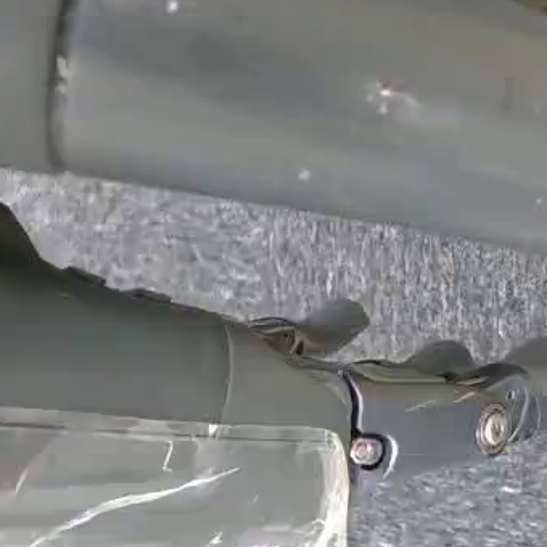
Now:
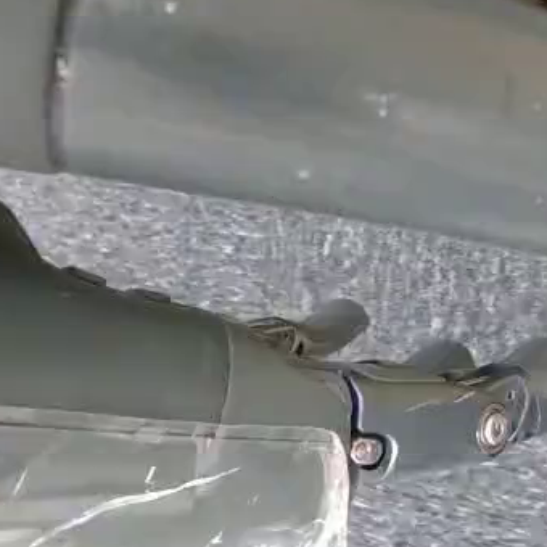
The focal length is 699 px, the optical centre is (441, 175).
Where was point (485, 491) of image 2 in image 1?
[512, 519]
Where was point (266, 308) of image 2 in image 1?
hidden
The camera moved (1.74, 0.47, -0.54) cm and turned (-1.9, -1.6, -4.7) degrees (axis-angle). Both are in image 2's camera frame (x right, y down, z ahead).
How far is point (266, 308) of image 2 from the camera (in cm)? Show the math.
Same point in image 1: hidden, so can't triangulate
Estimated depth ≈ 80.0 cm
